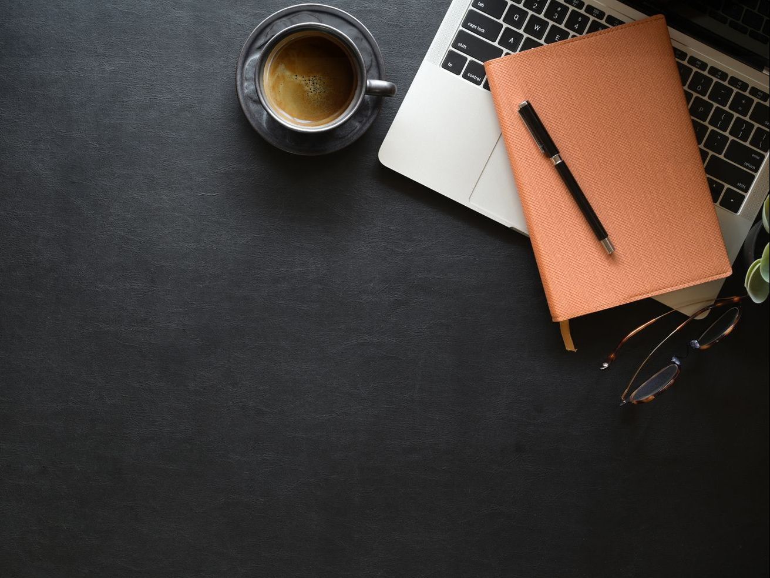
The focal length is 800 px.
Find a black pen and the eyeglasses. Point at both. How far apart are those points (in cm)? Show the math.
Black pen: pixel (562, 171), depth ≈ 62.7 cm
Eyeglasses: pixel (675, 361), depth ≈ 66.8 cm
Difference across the image ≈ 18.4 cm
Depth difference = 66.8 - 62.7 = 4.1 cm
Distance = sqrt(difference across the image^2 + depth difference^2) = sqrt(18.4^2 + 4.1^2) = 18.9 cm
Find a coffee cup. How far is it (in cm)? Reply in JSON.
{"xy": [314, 78], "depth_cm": 62.4}
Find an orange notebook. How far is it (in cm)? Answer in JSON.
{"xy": [609, 166], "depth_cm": 63.1}
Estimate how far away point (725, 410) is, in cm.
67.7
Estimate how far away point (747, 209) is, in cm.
64.5
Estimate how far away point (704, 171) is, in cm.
63.3
